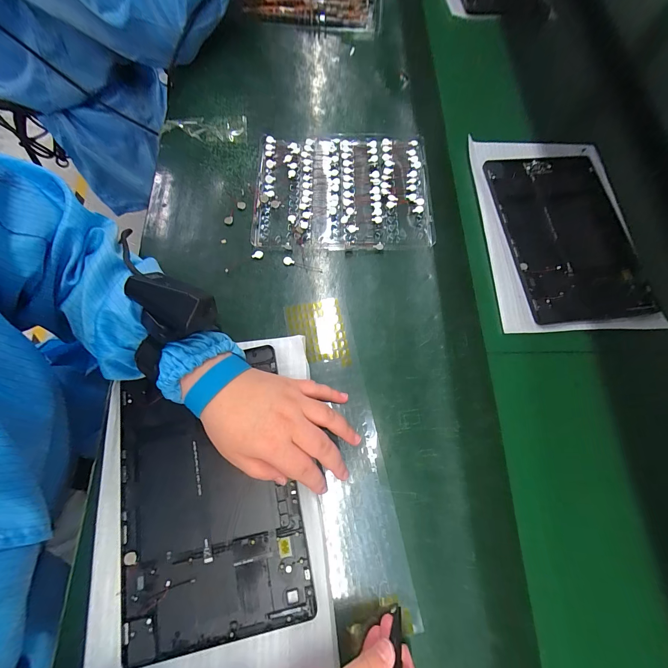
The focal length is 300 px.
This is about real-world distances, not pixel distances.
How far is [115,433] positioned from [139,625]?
0.158 m

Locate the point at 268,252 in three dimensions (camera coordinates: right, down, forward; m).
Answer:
(-0.078, -0.097, 0.358)

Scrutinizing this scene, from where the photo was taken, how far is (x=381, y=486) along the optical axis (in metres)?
0.284

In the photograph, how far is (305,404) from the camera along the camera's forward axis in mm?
269

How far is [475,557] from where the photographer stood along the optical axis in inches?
10.47

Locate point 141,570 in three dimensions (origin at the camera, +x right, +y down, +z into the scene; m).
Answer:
(-0.165, 0.203, 0.258)

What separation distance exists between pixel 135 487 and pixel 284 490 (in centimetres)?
13.8

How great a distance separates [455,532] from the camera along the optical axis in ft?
0.896

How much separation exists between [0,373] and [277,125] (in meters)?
0.413

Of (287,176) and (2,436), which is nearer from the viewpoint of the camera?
(2,436)

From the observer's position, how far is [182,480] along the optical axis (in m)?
0.282

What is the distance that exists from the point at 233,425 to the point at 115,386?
14.8 cm

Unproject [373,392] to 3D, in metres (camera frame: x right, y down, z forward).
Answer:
(0.041, 0.061, 0.312)

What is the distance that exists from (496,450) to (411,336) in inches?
5.40

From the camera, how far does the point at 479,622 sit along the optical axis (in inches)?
9.91

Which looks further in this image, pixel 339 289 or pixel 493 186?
pixel 493 186

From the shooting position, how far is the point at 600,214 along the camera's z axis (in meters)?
0.387

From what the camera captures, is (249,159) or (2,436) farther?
(249,159)

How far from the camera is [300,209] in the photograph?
0.366m

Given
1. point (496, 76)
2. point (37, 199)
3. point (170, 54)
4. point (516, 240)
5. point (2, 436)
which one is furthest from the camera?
point (496, 76)

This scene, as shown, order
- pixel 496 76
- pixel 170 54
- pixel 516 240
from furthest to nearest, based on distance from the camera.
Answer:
pixel 496 76, pixel 170 54, pixel 516 240

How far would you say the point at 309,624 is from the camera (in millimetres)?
245

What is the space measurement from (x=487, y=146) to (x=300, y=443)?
0.449 m
